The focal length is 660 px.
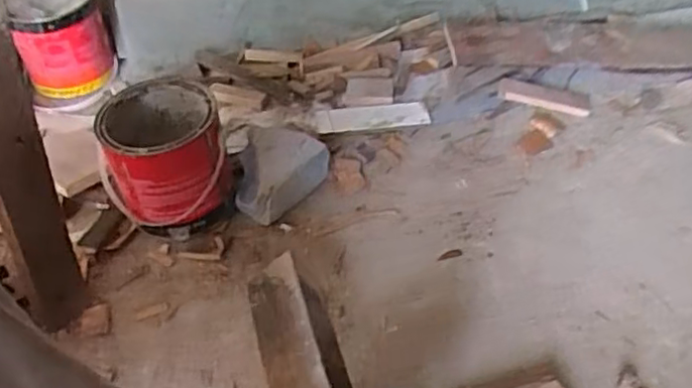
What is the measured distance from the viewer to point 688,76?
1123mm

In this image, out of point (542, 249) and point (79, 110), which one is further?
point (79, 110)

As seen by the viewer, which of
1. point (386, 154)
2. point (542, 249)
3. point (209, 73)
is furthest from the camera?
point (209, 73)

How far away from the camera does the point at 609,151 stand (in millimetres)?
1011

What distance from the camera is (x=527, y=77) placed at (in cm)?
112.8

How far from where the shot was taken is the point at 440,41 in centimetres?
121.8

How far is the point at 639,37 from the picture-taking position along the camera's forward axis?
3.894 feet

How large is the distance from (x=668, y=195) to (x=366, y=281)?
0.456 metres

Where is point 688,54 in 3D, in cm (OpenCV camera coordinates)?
(59.9, -24.3, 114.9)

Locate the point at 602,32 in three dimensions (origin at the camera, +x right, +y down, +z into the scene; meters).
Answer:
(0.462, -0.290, 1.183)

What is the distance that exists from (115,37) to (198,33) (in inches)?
5.91

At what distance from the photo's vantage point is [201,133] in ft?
2.599

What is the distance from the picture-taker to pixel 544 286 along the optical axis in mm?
825

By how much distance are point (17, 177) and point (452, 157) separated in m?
0.593

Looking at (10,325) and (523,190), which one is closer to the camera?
(10,325)

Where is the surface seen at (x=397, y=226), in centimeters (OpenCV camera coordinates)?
(7.2, 4.5, 90.7)

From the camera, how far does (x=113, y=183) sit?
2.785 ft

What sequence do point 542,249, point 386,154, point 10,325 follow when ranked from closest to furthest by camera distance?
point 10,325, point 542,249, point 386,154

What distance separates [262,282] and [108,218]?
34.3cm

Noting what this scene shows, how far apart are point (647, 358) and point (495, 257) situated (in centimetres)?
21.4

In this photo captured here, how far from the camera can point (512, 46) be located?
1.154m

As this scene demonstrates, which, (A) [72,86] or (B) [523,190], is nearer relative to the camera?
(B) [523,190]

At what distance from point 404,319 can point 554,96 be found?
0.533 m
